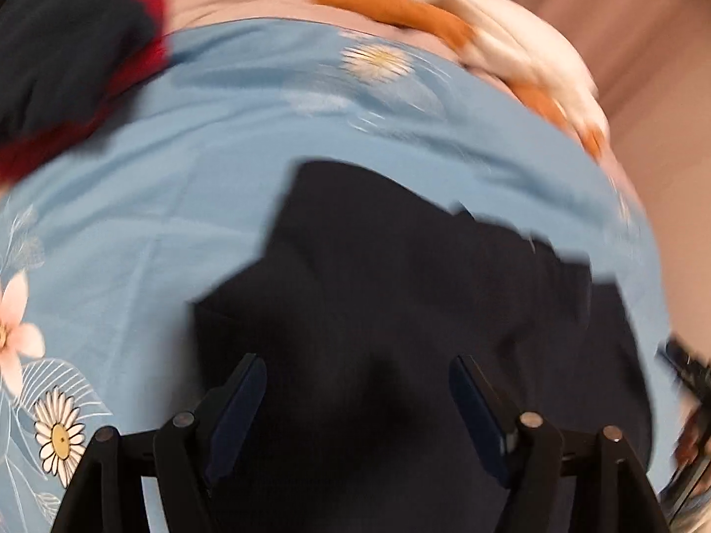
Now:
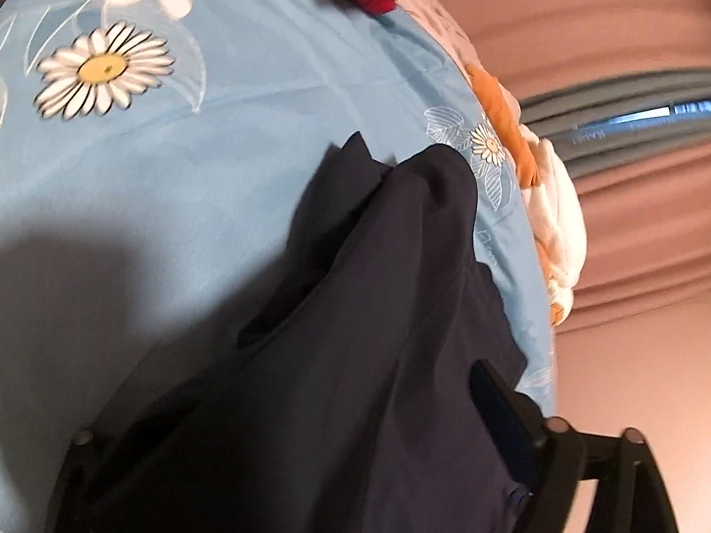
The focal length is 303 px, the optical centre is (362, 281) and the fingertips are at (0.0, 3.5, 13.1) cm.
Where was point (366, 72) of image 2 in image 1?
[196, 146]
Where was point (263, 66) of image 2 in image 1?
[108, 309]
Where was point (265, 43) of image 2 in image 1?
[94, 282]
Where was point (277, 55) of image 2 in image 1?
[107, 277]
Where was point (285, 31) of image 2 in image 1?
[98, 239]
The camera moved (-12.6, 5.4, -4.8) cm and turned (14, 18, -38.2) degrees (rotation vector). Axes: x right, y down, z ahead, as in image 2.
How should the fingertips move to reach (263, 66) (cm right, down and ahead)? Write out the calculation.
Match in image 1: (108, 309)
Lens distortion: too large to triangulate
Estimated depth ≈ 13.9 cm
Right of the camera ≈ -5.8 cm
Down from the camera ≈ -12.7 cm
From the fingertips = (right, down, depth) - fingertips = (-5.8, -12.7, 13.9) - (0.0, 3.5, 13.1) = (-5.8, -16.2, 0.8) cm
Would closing now pinch that exact spot? no
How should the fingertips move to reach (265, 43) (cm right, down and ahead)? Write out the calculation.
Match in image 1: (94, 282)
Lens distortion: too large to triangulate
Estimated depth ≈ 14.2 cm
Right of the camera ≈ -6.2 cm
Down from the camera ≈ -15.2 cm
From the fingertips = (right, down, depth) - fingertips = (-6.2, -15.2, 14.2) - (0.0, 3.5, 13.1) = (-6.2, -18.7, 1.1) cm
Would closing now pinch that exact spot? no
